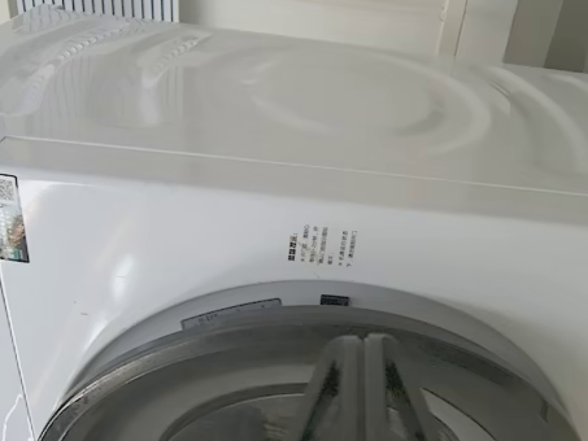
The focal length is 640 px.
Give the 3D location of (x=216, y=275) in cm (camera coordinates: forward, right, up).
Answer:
(47.2, -5.8, -4.1)

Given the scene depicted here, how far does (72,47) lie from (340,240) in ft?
1.28

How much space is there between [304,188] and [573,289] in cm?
21.6

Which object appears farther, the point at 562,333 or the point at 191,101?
the point at 191,101

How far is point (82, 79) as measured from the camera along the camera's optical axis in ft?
1.97

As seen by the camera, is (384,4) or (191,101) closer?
(191,101)

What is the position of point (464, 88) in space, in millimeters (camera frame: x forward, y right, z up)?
(723, 189, 146)

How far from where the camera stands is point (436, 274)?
0.46m

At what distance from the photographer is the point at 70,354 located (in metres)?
0.51

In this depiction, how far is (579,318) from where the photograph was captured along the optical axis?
475mm

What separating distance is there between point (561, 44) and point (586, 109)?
55.2 cm

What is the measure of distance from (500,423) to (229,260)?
24.0cm

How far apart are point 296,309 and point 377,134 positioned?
197mm

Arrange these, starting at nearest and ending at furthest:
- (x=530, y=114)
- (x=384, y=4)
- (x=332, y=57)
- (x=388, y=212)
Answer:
(x=388, y=212) → (x=530, y=114) → (x=332, y=57) → (x=384, y=4)

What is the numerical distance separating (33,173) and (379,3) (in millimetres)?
1087

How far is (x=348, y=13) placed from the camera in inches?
55.29

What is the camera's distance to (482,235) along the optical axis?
1.465 feet

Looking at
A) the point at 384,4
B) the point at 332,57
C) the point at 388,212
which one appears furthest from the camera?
the point at 384,4

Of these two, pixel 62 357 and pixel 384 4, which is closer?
pixel 62 357

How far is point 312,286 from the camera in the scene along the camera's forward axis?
1.519 ft

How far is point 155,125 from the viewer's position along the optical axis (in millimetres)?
524

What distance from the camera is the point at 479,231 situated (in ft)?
1.46

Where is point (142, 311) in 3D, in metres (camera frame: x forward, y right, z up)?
(0.488, -0.116, -0.070)
